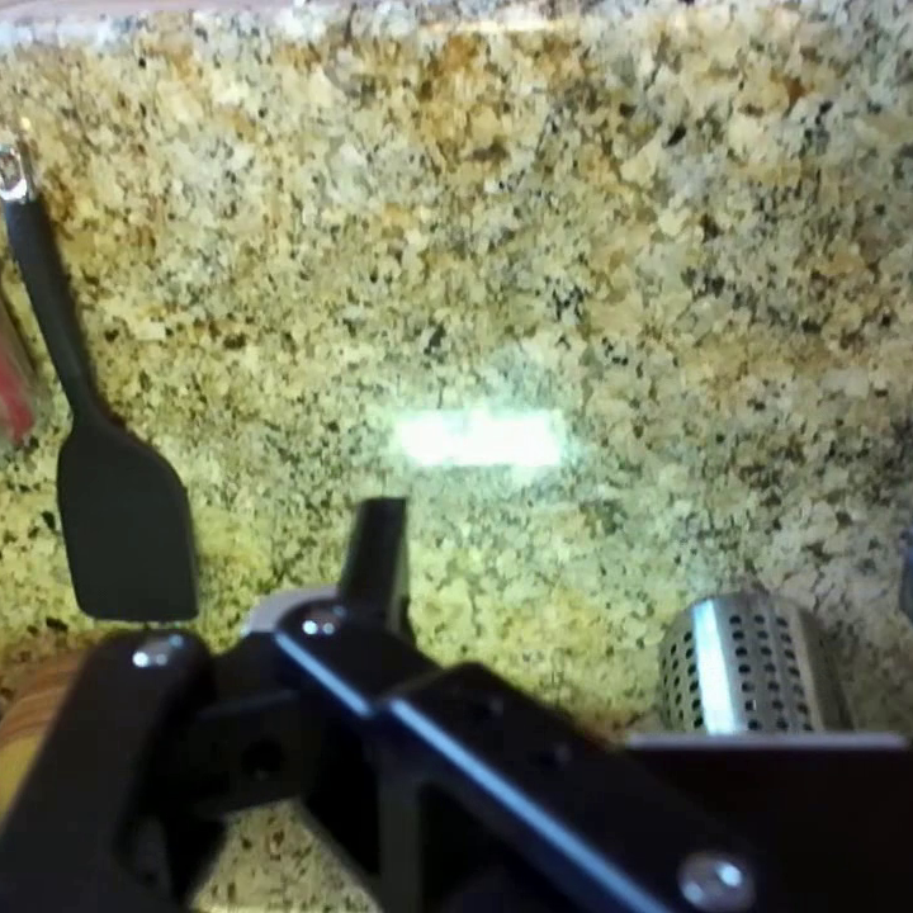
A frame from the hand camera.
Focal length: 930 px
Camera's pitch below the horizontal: 57 degrees
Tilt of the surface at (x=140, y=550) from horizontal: 3 degrees
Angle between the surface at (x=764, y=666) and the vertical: 0 degrees
